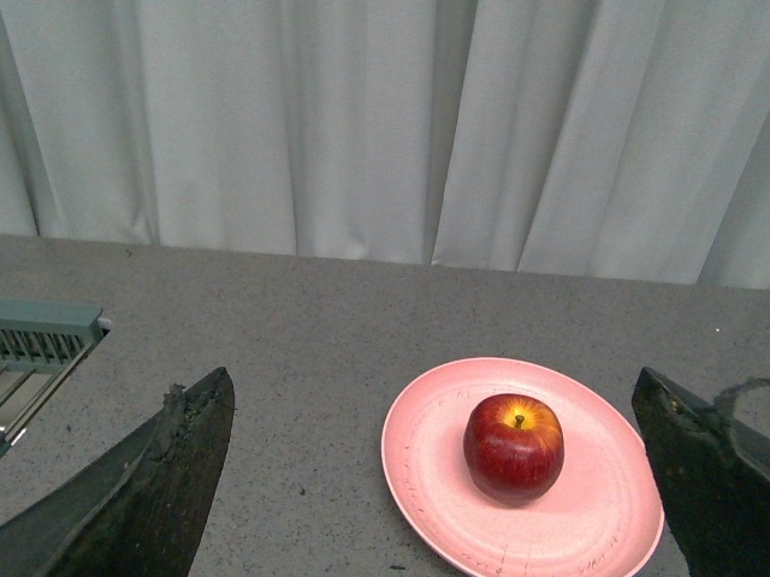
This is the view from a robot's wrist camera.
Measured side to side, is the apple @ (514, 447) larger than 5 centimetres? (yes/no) yes
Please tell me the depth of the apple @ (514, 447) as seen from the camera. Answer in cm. 35.0 centimetres
